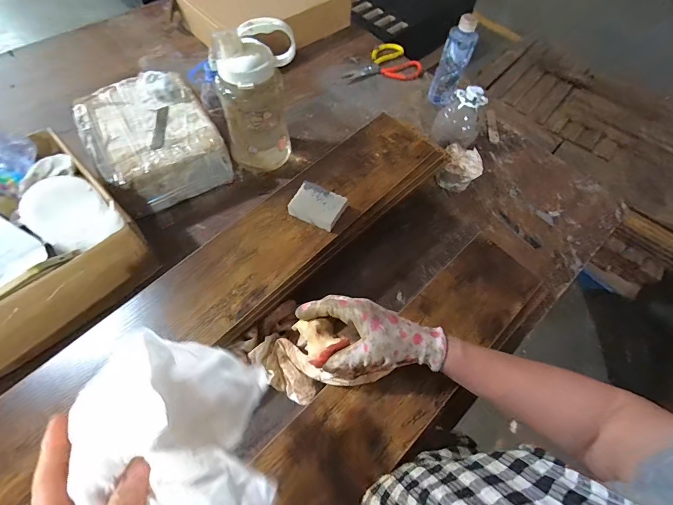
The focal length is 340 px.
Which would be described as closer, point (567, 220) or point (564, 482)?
point (564, 482)

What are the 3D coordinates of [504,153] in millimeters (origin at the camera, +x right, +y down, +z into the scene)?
(359, -211, 722)

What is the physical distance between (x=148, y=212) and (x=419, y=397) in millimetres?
528

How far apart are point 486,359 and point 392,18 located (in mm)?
1770

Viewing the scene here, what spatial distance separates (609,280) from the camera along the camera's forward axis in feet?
4.166

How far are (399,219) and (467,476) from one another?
0.416m

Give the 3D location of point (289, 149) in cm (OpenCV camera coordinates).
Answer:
(-9.4, -20.7, 68.1)

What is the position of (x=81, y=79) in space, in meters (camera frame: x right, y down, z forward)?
(-0.588, -0.399, 0.779)

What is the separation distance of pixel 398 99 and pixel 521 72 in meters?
1.253

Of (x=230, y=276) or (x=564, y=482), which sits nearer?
(x=564, y=482)

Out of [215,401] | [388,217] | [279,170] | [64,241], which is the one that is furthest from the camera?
[279,170]

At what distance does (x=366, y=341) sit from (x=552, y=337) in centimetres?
121.0

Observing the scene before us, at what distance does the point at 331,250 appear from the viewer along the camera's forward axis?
504 mm

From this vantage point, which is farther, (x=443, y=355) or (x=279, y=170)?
(x=279, y=170)

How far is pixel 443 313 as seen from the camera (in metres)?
0.484

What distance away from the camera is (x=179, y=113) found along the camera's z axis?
58.7 cm

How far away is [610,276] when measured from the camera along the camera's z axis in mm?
1261

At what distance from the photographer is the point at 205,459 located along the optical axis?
0.818 feet

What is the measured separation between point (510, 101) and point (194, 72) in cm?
160.5

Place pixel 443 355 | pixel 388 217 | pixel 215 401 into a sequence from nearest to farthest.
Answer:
1. pixel 215 401
2. pixel 443 355
3. pixel 388 217

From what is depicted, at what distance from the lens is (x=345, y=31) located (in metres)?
0.872

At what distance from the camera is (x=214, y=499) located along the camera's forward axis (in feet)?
0.783

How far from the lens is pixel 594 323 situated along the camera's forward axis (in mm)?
1246
